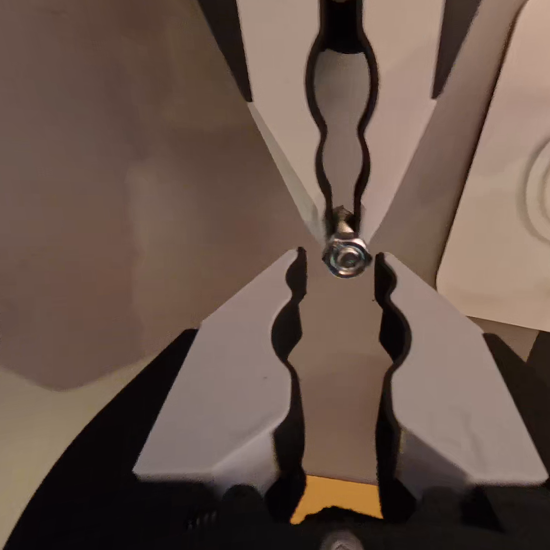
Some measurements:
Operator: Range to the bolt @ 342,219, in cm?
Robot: 15.7 centimeters.
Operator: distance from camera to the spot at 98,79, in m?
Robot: It's about 0.259 meters away.
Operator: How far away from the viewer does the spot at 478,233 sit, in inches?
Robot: Depth: 10.4 inches.
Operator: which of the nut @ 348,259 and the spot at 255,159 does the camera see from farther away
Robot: It's the spot at 255,159.
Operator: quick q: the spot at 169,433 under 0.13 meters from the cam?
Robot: yes
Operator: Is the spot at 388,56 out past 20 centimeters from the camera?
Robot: no
